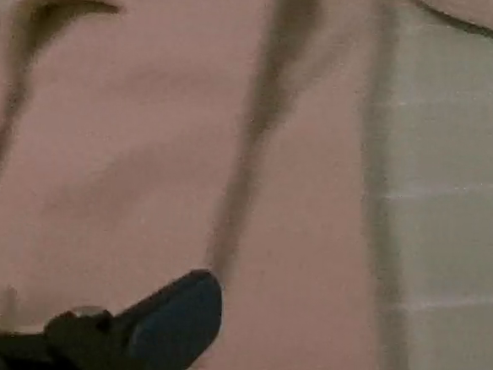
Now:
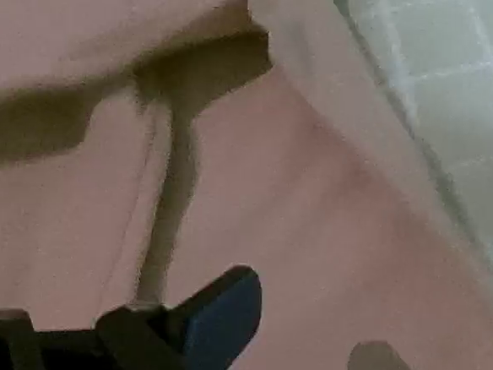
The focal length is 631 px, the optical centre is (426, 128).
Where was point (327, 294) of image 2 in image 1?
[214, 193]
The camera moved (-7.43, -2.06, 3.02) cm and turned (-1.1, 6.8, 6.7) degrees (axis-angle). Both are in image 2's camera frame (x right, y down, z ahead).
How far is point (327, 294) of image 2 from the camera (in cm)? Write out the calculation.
Match in image 1: (214, 193)
Lens distortion: too large to triangulate
Depth: about 19.2 cm
